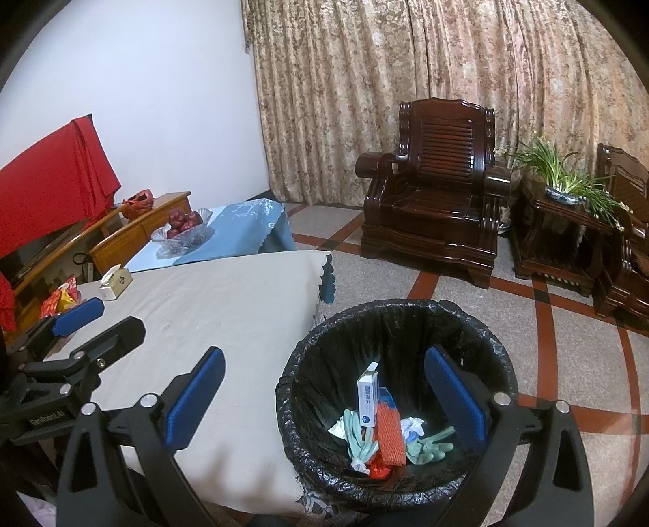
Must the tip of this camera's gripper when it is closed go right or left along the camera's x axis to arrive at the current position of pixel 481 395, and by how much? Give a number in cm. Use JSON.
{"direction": "right", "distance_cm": 5.5}

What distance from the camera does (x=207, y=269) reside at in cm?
68.0

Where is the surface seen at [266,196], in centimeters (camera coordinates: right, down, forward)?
(-66.5, -91.1, 267.9)

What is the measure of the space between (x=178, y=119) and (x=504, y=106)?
8.380ft

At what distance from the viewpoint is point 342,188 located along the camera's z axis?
2303mm

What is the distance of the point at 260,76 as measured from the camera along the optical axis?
196.0cm

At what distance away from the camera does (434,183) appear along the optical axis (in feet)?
5.080

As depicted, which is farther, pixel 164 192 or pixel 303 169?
pixel 303 169

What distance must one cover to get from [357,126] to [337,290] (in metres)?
1.509

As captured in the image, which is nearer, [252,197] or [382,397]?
[382,397]

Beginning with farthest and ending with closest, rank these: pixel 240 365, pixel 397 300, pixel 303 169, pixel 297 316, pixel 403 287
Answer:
pixel 303 169 → pixel 403 287 → pixel 297 316 → pixel 397 300 → pixel 240 365

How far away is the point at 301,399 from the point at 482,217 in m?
1.166

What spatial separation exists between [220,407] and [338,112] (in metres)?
2.302

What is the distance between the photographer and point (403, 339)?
43.0cm

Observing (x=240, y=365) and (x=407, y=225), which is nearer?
(x=240, y=365)

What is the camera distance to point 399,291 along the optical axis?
4.104 ft

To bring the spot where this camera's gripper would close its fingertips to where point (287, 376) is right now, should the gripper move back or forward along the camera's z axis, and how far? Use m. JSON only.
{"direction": "forward", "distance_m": 0.203}

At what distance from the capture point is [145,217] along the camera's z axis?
1.260 m

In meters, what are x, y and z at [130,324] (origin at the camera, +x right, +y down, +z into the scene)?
(-0.111, 0.027, 0.108)

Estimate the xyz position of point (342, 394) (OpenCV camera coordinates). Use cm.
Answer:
(3.5, 22.9, 44.5)

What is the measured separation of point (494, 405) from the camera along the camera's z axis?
6.1 centimetres

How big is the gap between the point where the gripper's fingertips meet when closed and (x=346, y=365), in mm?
331

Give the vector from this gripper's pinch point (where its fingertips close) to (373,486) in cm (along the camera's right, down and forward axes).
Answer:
(5.5, 20.7, 7.9)

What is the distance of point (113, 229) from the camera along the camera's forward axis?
117.2 centimetres

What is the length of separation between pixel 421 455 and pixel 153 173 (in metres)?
2.248

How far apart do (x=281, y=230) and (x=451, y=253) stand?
904 millimetres

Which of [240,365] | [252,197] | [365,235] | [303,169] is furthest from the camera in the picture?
[252,197]
